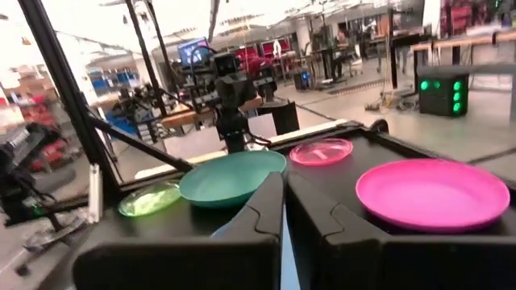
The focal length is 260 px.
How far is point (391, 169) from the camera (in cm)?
49.9
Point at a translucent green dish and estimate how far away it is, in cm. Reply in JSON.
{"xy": [146, 201], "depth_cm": 62.3}
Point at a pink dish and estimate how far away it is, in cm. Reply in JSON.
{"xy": [434, 196], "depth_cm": 42.2}
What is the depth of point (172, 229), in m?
0.493
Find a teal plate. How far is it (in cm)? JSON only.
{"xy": [219, 185], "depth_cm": 62.6}
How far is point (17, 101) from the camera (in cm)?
329.2
